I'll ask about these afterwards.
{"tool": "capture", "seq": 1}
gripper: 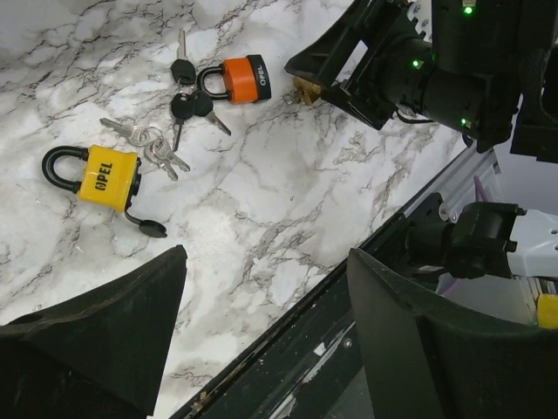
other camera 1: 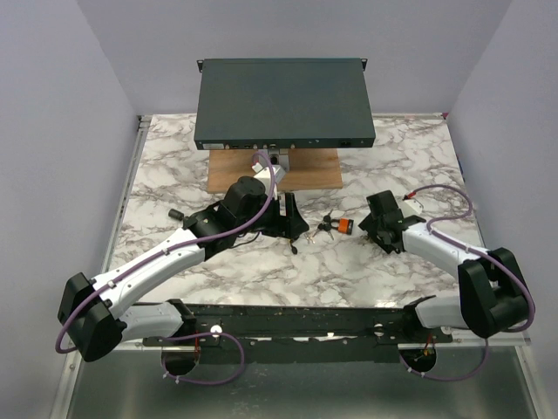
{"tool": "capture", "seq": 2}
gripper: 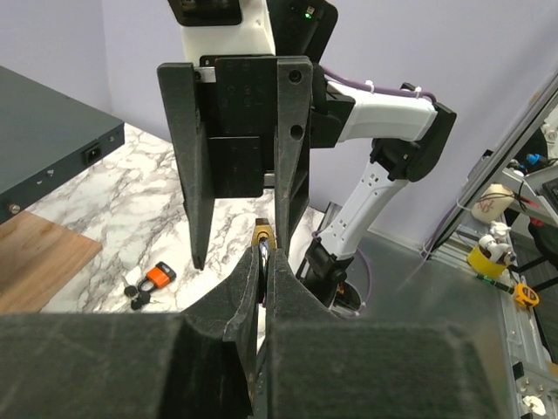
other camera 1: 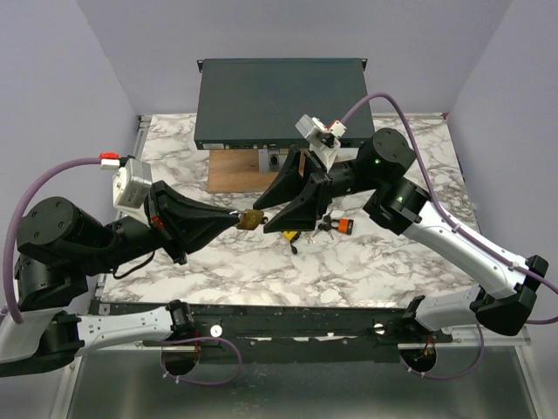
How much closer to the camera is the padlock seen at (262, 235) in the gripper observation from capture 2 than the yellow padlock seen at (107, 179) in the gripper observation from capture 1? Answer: 9.5 cm
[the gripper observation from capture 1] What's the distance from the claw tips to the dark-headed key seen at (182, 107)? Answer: Roughly 22.1 cm
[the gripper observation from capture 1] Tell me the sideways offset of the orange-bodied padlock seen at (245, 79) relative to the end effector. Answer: Left: 2.9 cm
